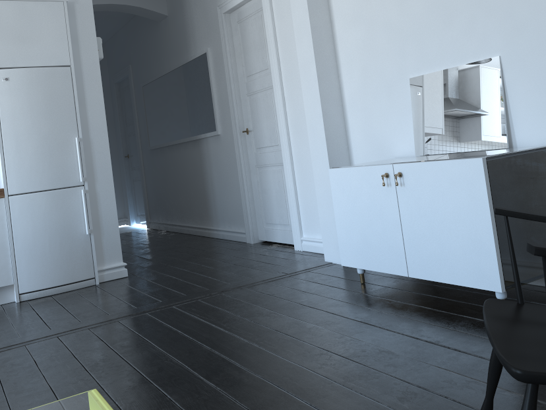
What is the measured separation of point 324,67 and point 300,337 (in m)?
2.17

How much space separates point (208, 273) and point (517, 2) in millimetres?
2970

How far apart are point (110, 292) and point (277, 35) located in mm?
2515

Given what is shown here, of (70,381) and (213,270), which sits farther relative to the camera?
(213,270)

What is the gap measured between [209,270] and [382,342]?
2.40 meters

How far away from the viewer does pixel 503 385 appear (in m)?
2.06

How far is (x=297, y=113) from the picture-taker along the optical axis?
16.1 feet

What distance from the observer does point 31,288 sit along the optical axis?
4588 mm

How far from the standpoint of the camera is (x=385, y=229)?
331 centimetres

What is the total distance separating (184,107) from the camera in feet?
22.8

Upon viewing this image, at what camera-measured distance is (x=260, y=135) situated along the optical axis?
18.4 ft

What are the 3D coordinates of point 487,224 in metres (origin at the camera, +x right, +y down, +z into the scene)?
(0.98, 0.09, 2.69)

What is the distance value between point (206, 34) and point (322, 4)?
2.24 metres

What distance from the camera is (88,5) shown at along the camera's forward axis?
4.81 metres

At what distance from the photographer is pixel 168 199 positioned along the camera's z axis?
794cm

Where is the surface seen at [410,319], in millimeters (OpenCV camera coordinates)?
(658, 542, 2883)

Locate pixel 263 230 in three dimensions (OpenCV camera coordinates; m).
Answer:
(-0.10, 0.24, 5.85)

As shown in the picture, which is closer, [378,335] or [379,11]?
[378,335]

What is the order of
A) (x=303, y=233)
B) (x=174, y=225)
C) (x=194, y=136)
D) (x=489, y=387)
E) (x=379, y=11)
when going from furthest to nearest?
(x=174, y=225) → (x=194, y=136) → (x=303, y=233) → (x=379, y=11) → (x=489, y=387)

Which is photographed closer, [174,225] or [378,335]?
[378,335]

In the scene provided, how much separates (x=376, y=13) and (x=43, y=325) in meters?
2.96

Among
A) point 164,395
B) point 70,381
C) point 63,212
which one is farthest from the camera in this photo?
point 63,212

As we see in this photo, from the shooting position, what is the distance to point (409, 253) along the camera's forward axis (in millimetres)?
3179
